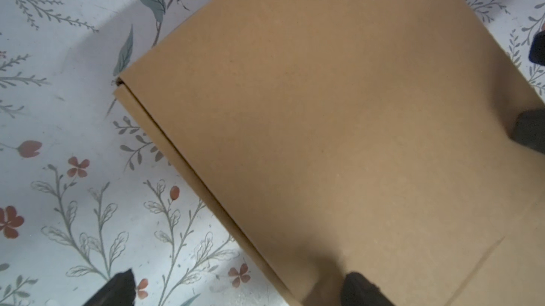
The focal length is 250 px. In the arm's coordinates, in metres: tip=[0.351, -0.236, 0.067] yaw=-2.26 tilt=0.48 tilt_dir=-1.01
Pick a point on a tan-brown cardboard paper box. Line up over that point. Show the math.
Tan-brown cardboard paper box: at (330, 101)
Going straight down, the gripper lands at: (225, 228)
Offset right in the image ≈ 0.040 m
Offset up in the image ≈ 0.066 m
Image right, in the arm's axes = (cos(yaw), sin(yaw)) = (cos(-2.26), sin(-2.26)) = (-0.636, -0.772)
Image up, in the arm's axes = (-sin(yaw), cos(yaw)) = (0.772, -0.636)
Move = offset right × image right + offset up × image up = 0.040 × (-0.636, -0.772) + 0.066 × (0.772, -0.636) = (0.026, -0.073) m
New position = tip + move = (0.351, -0.236) + (0.026, -0.073) = (0.377, -0.309) m
Distance to move = √(0.026² + (-0.073)²) = 0.077 m
Lined up before the move (within 0.02 m)? 0.077 ≥ 0.02, so no
